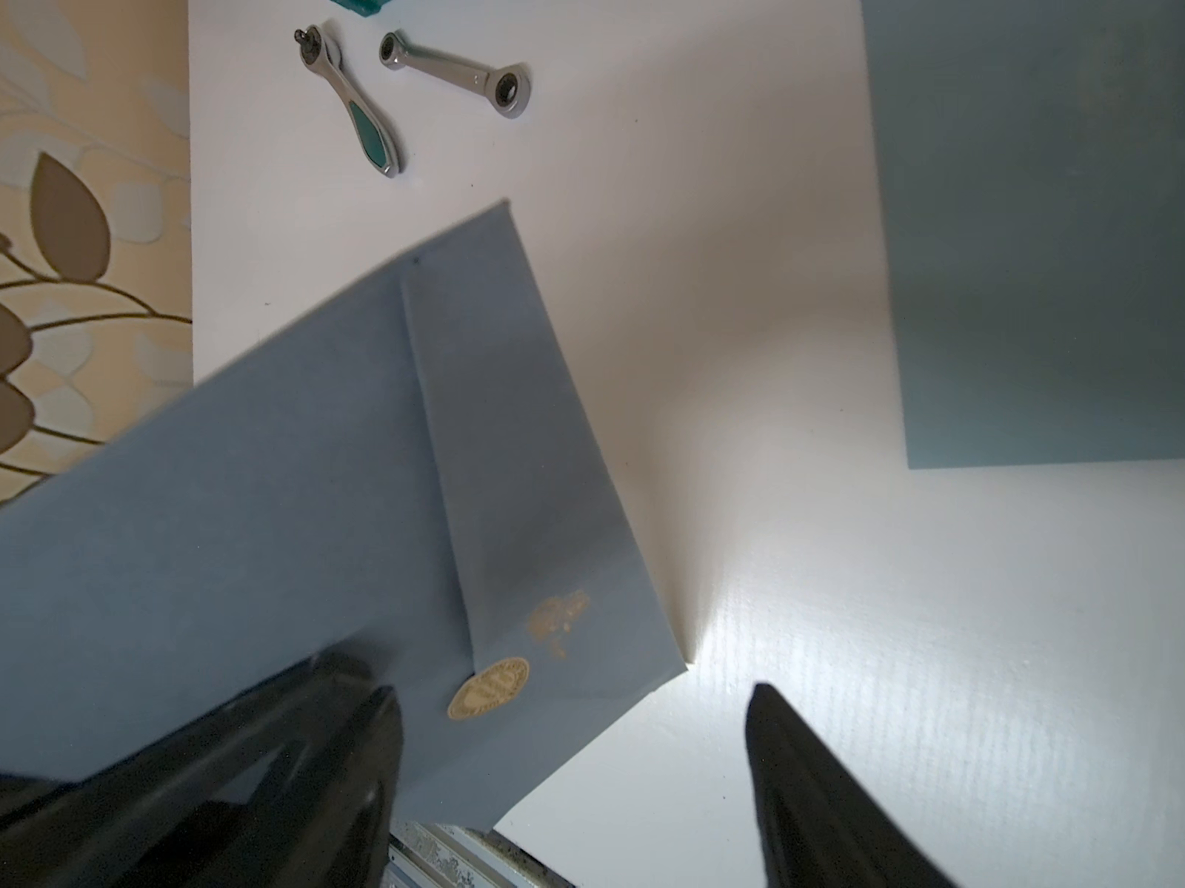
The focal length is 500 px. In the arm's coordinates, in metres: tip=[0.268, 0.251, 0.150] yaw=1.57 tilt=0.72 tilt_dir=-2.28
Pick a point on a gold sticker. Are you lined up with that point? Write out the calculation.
Gold sticker: pixel (489, 689)
Where the gripper would land if it went straight down: (754, 559)
Error right in the picture: about -0.051 m
Error up in the picture: about -0.022 m
Picture right, in the arm's axes = (cos(yaw), sin(yaw)) = (cos(1.57), sin(1.57)) = (0.001, 1.000)
Picture up, in the arm's axes = (-sin(yaw), cos(yaw)) = (-1.000, 0.001)
Move = error right * picture right + error up * picture up = -0.051 * (0.001, 1.000) + (-0.022) * (-1.000, 0.001) = (0.022, -0.051) m
Goal = tip + move = (0.268, 0.251) + (0.022, -0.051) = (0.290, 0.200) m
Length of the move = sqrt(0.022^2 + (-0.051)^2) = 0.056 m
Lined up (within 0.02 m)? 0.056 >= 0.02, so no
